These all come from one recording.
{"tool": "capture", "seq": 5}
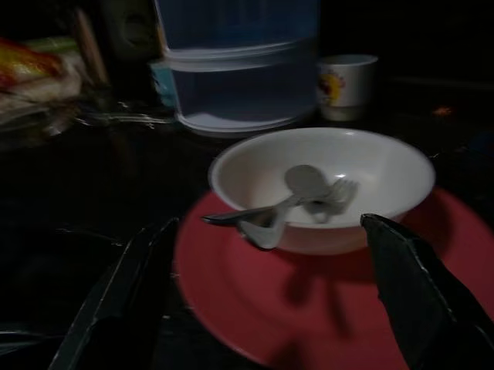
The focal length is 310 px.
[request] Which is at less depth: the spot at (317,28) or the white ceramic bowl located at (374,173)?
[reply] white ceramic bowl located at (374,173)
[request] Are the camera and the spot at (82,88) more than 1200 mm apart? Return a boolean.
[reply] false
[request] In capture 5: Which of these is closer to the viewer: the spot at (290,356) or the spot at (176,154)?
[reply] spot at (290,356)
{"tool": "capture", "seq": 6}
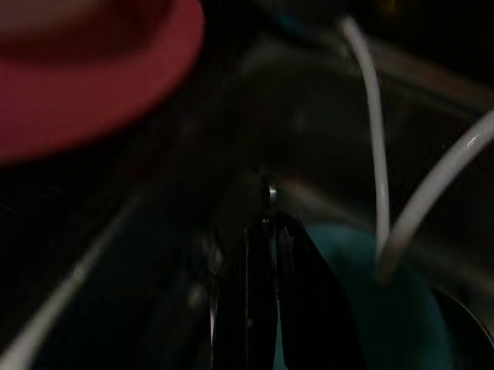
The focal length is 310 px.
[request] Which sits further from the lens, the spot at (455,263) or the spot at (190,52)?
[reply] spot at (455,263)
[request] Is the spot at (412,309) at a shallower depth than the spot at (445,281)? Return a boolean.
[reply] true
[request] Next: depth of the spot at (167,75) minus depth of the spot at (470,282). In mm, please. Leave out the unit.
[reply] -165
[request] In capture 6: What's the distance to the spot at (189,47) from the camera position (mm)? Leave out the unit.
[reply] 186
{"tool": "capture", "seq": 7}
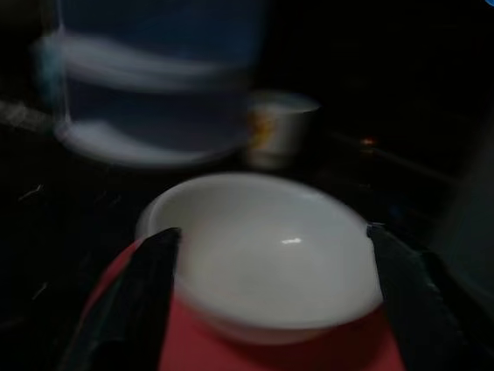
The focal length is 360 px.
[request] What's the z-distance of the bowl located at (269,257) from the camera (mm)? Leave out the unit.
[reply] 245
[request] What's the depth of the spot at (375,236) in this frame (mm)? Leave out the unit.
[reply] 103
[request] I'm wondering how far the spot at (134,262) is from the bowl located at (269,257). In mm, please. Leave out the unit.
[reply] 172
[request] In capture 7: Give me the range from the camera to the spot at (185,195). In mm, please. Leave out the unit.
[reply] 248
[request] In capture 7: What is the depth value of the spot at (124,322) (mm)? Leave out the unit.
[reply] 65
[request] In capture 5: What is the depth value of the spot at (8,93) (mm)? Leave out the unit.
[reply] 637
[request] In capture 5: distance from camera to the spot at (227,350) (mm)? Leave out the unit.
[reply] 156
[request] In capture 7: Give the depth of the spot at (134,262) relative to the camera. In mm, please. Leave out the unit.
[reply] 81
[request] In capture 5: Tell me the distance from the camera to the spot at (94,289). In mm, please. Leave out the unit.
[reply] 69
